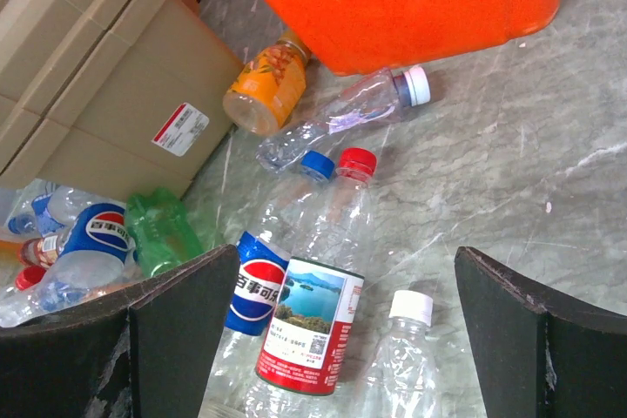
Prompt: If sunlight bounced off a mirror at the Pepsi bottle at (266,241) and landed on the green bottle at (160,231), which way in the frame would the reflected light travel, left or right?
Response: Left.

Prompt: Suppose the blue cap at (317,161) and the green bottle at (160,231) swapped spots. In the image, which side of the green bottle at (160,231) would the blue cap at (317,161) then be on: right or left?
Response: Left.

